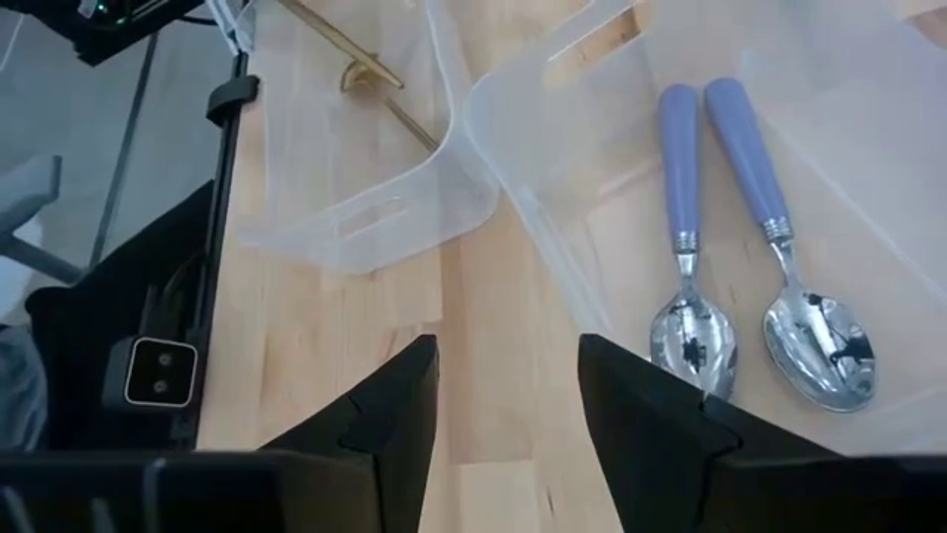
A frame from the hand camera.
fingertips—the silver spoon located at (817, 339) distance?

160mm.

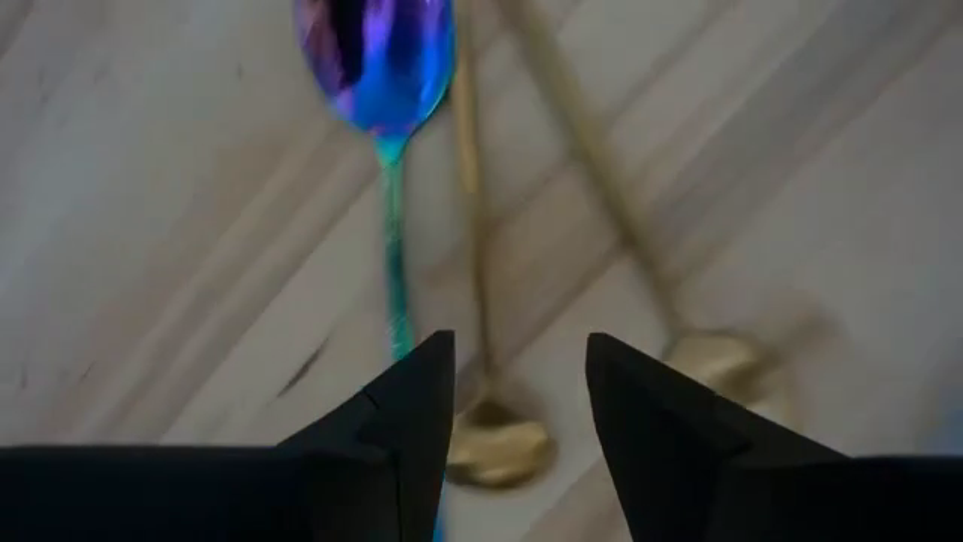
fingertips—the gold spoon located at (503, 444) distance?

52mm.

